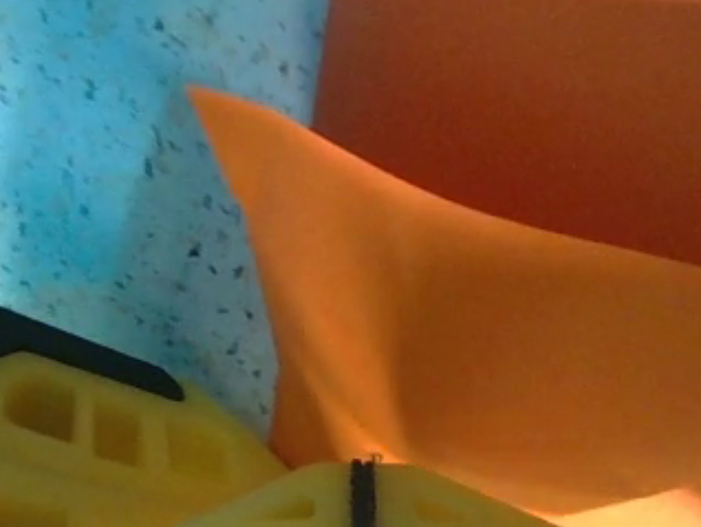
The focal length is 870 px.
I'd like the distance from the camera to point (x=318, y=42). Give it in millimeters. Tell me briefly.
That's 113 millimetres.
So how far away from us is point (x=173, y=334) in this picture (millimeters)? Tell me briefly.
Maybe 145 millimetres.
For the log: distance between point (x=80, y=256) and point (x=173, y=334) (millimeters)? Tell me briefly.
I'd say 24 millimetres.
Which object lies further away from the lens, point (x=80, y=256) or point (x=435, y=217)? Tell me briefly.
I think point (x=80, y=256).
